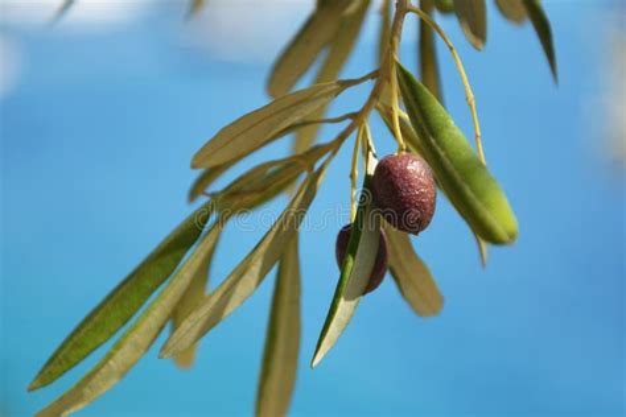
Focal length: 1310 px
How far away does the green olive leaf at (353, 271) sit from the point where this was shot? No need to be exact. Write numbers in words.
thirty-two centimetres
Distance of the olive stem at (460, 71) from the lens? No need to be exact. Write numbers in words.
thirty-three centimetres
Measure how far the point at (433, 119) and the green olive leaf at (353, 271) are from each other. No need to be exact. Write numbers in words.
four centimetres
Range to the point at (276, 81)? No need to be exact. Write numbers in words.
forty-two centimetres
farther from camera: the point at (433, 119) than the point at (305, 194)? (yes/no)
no
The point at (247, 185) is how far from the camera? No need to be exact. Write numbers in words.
thirty-seven centimetres
